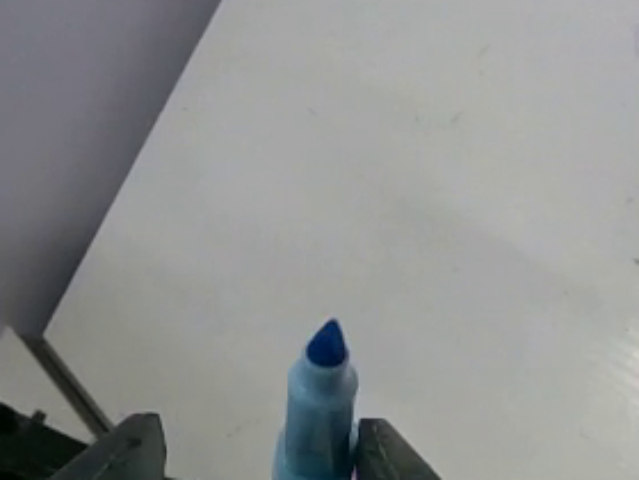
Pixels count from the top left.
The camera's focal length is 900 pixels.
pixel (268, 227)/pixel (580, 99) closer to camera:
pixel (580, 99)
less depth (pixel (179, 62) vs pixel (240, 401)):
pixel (240, 401)
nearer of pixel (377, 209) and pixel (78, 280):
pixel (377, 209)
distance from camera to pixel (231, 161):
62 cm
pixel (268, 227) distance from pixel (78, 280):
22 cm
